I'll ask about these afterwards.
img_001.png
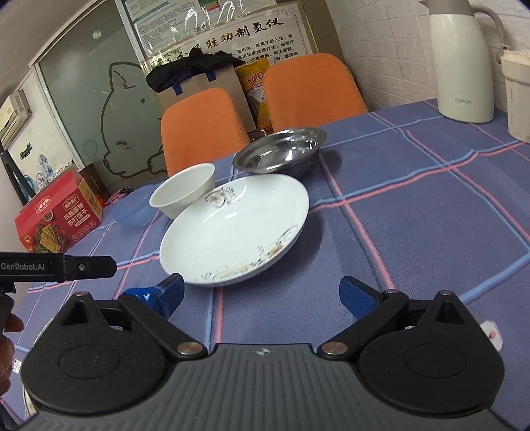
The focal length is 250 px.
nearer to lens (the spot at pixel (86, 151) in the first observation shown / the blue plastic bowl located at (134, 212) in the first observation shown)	The blue plastic bowl located at (134, 212) in the first observation shown
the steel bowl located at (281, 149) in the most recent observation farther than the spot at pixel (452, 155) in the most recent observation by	12.5cm
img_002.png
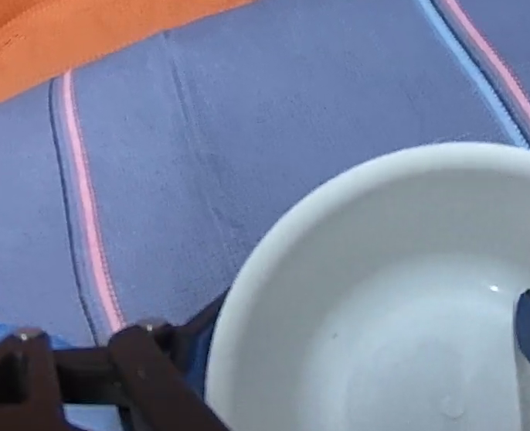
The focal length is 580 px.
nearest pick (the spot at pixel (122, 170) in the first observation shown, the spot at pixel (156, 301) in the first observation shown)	The spot at pixel (156, 301) in the first observation shown
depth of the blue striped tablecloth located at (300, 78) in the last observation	20.2cm
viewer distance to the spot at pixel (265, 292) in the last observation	12.1cm
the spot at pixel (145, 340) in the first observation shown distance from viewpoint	5.5cm
